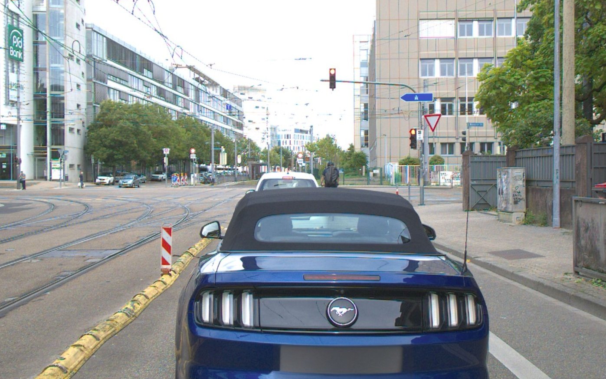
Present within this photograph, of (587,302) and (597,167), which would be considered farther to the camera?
(597,167)

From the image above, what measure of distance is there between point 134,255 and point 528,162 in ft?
35.0

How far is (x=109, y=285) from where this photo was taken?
9.48m

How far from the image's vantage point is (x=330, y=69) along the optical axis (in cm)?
2937

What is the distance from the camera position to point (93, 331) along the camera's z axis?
6804 millimetres

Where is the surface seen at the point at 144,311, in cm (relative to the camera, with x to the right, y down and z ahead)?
(-172, 126, 767)

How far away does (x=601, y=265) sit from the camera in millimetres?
8936

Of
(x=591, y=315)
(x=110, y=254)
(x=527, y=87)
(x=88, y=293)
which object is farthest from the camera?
(x=527, y=87)

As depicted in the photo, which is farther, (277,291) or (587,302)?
(587,302)

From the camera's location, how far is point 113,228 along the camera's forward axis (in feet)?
63.4

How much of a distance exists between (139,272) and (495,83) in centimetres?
1894

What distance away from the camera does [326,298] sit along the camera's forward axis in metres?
3.53

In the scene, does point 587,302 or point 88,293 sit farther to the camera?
point 88,293

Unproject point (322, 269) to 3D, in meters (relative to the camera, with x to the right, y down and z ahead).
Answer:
(0.10, 0.40, 3.67)

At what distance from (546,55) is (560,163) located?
12.7 metres

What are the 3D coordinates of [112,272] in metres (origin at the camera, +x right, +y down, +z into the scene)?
(-2.87, 1.20, 10.65)

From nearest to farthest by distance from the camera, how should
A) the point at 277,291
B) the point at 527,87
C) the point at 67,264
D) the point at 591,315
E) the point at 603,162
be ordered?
the point at 277,291, the point at 591,315, the point at 67,264, the point at 603,162, the point at 527,87

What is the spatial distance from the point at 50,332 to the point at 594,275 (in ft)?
22.1

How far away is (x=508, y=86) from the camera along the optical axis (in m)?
27.6

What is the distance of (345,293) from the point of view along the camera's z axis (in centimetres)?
368

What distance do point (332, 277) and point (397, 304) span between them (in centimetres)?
37

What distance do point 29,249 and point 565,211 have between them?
1159 cm

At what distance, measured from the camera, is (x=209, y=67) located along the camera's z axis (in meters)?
26.4
